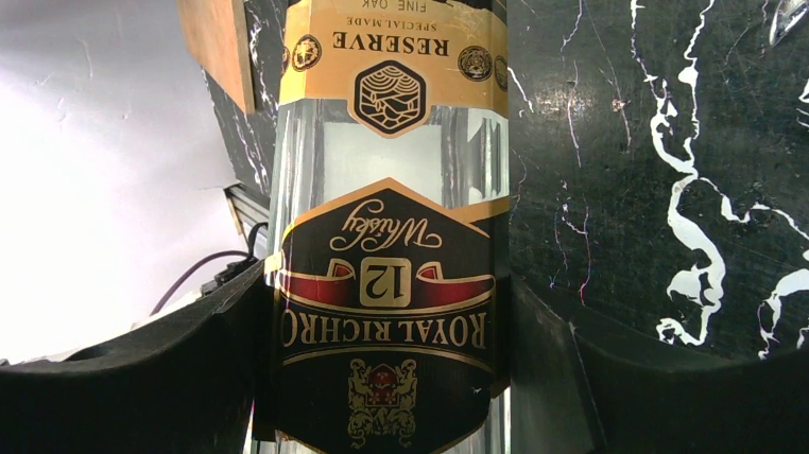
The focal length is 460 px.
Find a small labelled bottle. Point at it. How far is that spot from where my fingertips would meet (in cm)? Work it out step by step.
Where the fingertips would meet: at (387, 265), depth ≈ 14.9 cm
Small labelled bottle: at (388, 262), depth ≈ 10.7 cm
Forward = object depth - fingertip depth = 10.7 - 14.9 = -4.2 cm
Right of the fingertips ≈ 0.1 cm
Down from the fingertips ≈ -0.6 cm
Total distance = √(forward² + right² + down²) = √((-4.2)² + 0.1² + (-0.6)²) = 4.2 cm
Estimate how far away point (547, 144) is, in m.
0.25
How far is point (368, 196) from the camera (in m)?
0.11
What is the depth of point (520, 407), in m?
0.11
